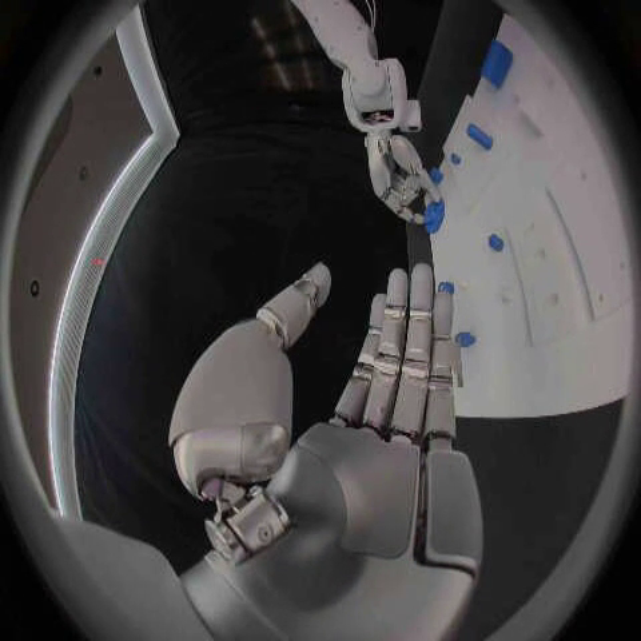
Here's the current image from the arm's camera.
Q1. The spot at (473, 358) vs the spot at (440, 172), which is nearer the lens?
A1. The spot at (473, 358)

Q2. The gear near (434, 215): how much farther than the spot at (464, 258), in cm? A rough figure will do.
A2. Approx. 7 centimeters

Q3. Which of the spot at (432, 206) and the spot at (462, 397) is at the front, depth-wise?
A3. The spot at (462, 397)

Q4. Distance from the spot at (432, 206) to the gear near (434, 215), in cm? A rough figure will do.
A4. Approx. 2 centimeters

